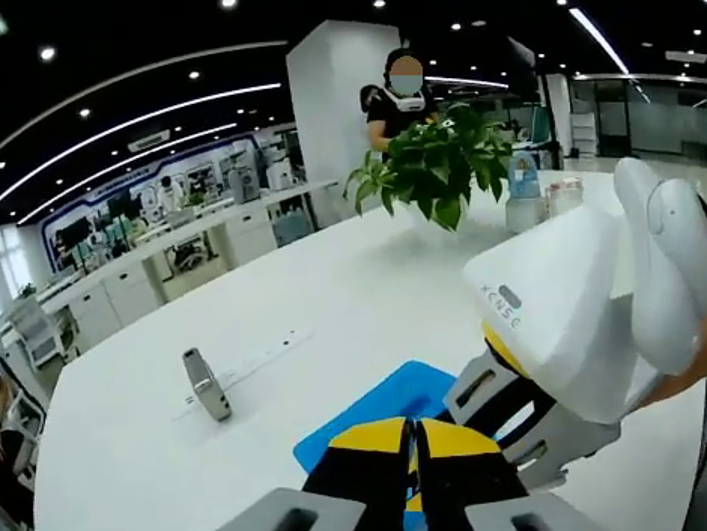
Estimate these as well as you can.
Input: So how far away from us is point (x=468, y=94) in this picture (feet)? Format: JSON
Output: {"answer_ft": 15.1}
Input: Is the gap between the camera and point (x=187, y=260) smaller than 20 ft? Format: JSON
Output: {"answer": true}
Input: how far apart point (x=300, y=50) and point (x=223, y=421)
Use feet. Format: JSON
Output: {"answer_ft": 12.1}
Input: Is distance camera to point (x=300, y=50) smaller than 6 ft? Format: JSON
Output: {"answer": false}
